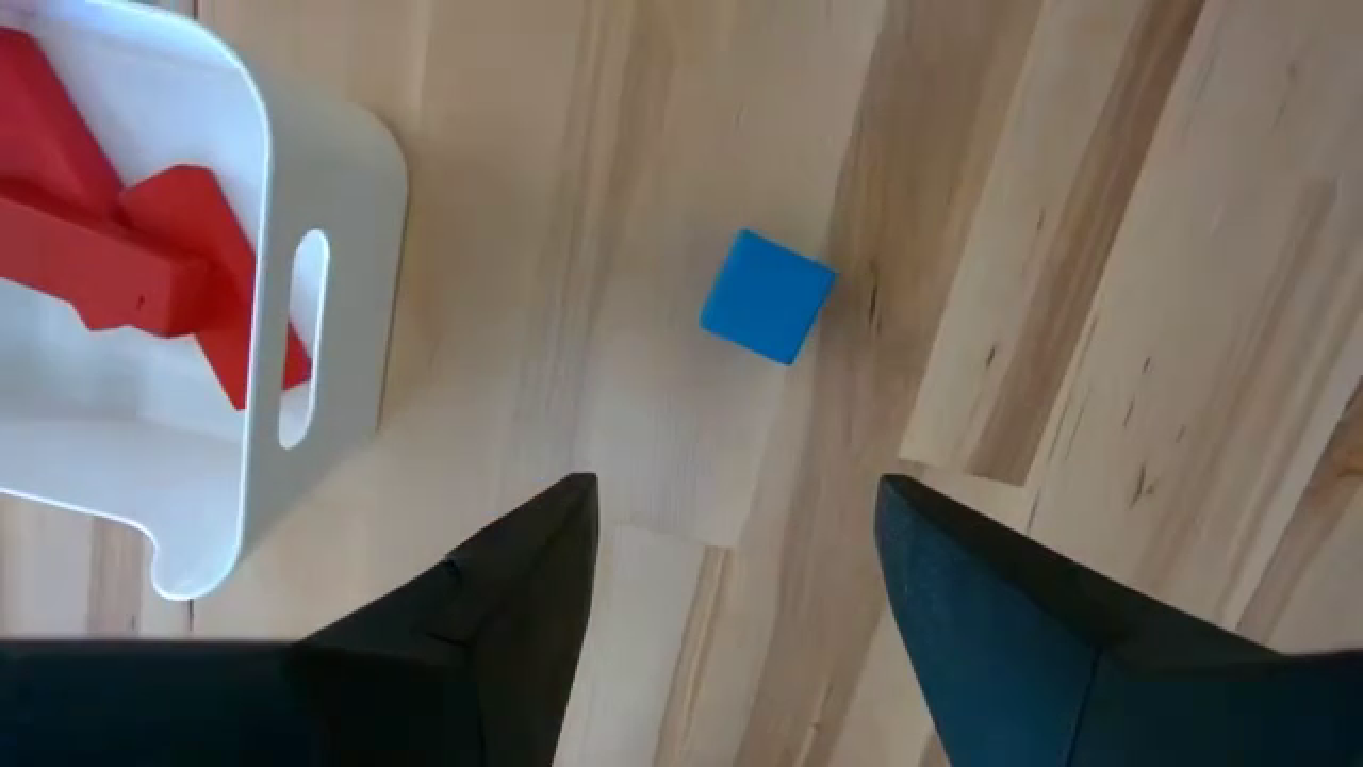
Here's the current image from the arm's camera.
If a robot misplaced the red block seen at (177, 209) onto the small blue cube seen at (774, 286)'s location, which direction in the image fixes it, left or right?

left

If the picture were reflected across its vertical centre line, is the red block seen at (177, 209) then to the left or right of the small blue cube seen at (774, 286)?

right

